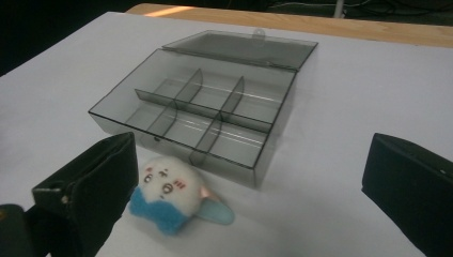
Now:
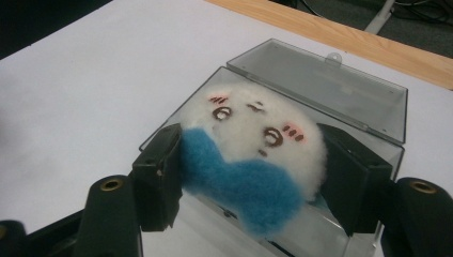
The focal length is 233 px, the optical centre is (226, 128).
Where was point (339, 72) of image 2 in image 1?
[264, 42]
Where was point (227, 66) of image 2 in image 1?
[162, 48]
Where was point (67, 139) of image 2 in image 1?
[36, 132]
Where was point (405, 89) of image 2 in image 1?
[315, 42]
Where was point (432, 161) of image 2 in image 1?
[339, 87]
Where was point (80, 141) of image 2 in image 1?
[47, 131]
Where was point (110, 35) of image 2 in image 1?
[73, 54]
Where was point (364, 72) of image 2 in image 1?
[285, 39]
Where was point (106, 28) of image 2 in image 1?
[70, 49]
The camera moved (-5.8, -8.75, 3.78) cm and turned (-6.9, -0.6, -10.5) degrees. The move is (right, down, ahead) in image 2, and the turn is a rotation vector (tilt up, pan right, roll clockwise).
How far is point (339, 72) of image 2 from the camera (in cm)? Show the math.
Match in image 1: (264, 42)
Lens distortion: small
Without the rotation = (264, 42) rotated by (6.9, 0.6, 10.5) degrees = (287, 18)
Disparity in y = 18 - 72 = -54 px
Pixels from centre = 18 - 128 = -110 px
Depth = (focal length * move down - pixels from centre * move ahead) / disparity = (233 * (-8.75) - (-110) * 3.78) / (-54) = (-2038.75 - (-415.8)) / (-54) = -1622.95 / (-54) = 30.1 cm
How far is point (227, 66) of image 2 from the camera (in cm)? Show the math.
Match in image 1: (162, 48)
Lens distortion: small
Without the rotation = (162, 48) rotated by (6.9, 0.6, 10.5) degrees = (180, 5)
Disparity in y = 5 - 66 = -61 px
Pixels from centre = 5 - 128 = -123 px
Depth = (focal length * move down - pixels from centre * move ahead) / disparity = (233 * (-8.75) - (-123) * 3.78) / (-61) = (-2038.75 - (-464.94)) / (-61) = -1573.81 / (-61) = 25.8 cm
